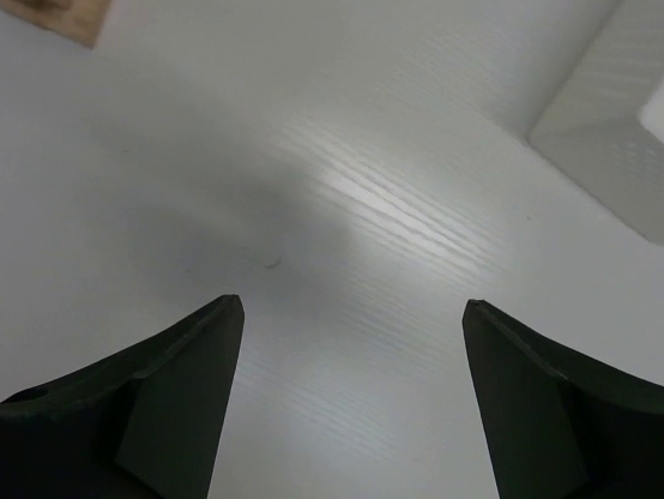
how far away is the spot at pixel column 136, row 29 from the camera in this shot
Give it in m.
0.262

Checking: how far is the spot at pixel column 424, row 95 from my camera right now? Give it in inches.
10.9

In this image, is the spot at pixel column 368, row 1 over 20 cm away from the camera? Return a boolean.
True

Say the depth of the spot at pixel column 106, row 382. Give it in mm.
84

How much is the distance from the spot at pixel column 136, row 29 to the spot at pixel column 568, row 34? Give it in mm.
253

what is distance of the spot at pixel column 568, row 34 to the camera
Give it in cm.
27.8

